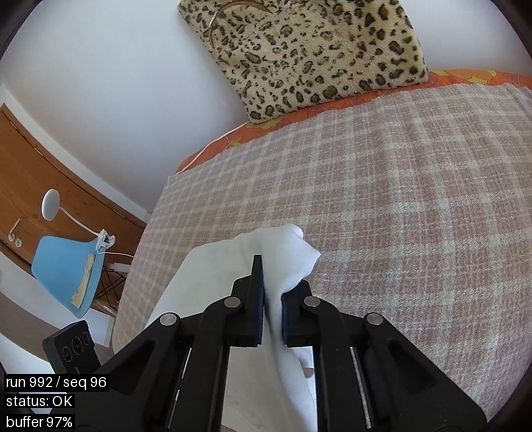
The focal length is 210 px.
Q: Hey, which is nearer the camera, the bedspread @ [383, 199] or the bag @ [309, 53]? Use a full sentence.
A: Looking at the bedspread @ [383, 199] and the bag @ [309, 53], the camera sits closer to the bedspread.
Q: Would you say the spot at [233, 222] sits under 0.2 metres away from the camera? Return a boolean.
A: False
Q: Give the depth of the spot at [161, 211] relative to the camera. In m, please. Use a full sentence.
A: Seen from the camera, the spot at [161, 211] lies at a depth of 0.506 metres.
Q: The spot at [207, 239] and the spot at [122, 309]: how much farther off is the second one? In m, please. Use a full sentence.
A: Taking the spot at [207, 239] as the reference, the spot at [122, 309] is farther away by 0.098 metres.
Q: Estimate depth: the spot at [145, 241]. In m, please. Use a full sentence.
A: The camera sees the spot at [145, 241] at a depth of 0.483 metres.
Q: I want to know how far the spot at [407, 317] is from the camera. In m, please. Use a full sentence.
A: The spot at [407, 317] sits 0.107 metres from the camera.
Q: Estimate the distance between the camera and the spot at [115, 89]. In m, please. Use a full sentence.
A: The spot at [115, 89] lies at roughly 0.491 metres from the camera.
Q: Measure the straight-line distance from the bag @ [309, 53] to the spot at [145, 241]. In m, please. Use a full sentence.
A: From the bag @ [309, 53] to the spot at [145, 241] it is 0.570 metres.
